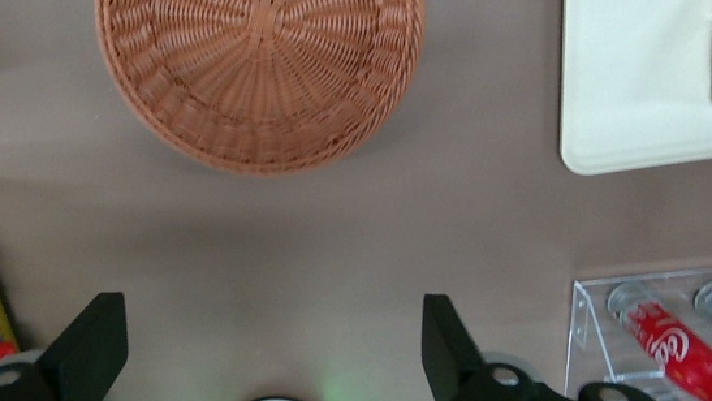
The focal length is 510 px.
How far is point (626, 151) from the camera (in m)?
0.552
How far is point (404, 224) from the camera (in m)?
0.585
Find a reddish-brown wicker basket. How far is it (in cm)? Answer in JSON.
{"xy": [262, 8], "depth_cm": 48.5}
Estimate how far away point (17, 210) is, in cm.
57.5
